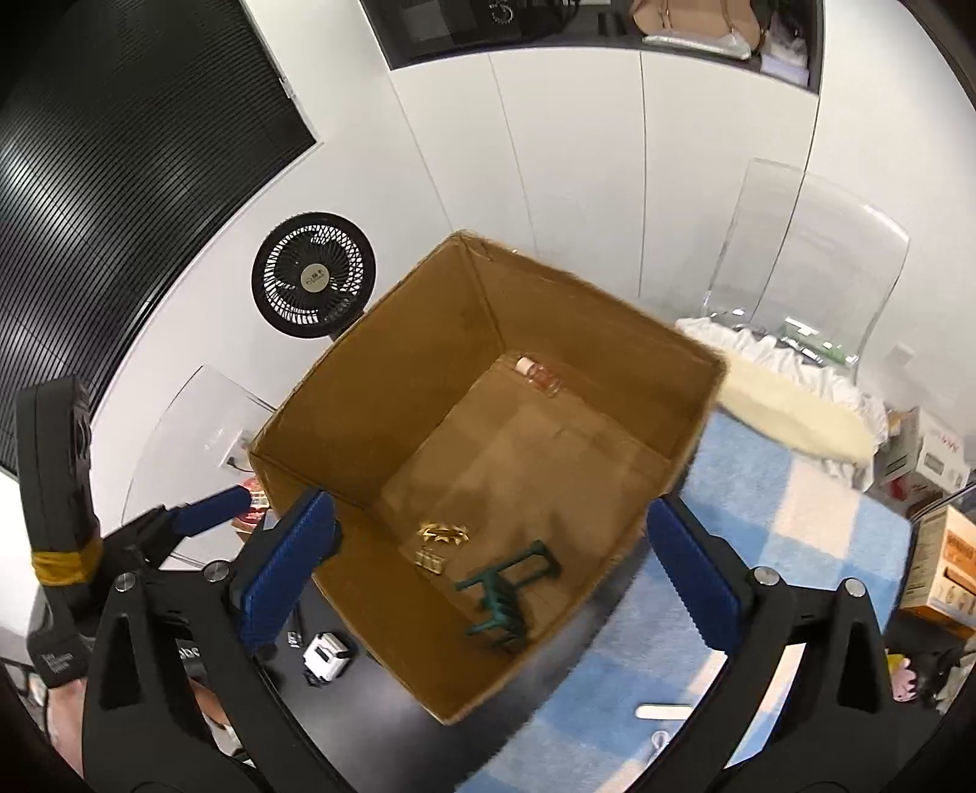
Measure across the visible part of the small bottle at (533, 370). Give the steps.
True span ≈ 6.2 cm
Opposite edges: (518, 358), (558, 390)
Span in the image = sqrt((558 - 518)^2 + (390 - 358)^2) = 51 px
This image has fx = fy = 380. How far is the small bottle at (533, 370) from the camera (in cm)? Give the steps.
Depth = focal length * true span / span in the image = 380 * 6.2 / 51 = 46.2 cm
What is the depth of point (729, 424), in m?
0.38
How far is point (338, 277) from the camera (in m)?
0.60
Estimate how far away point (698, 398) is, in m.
0.26
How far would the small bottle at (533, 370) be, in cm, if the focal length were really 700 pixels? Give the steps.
Depth = focal length * true span / span in the image = 700 * 6.2 / 51 = 85.1 cm
